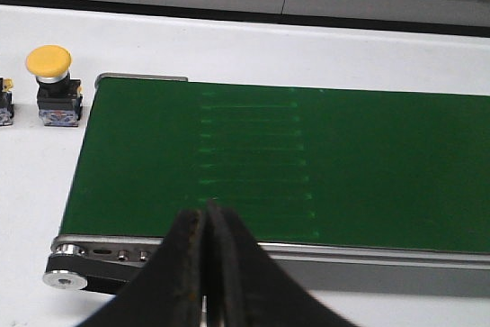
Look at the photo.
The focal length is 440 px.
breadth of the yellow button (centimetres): 3.7
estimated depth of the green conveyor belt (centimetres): 33.4
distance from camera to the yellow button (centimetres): 38.3
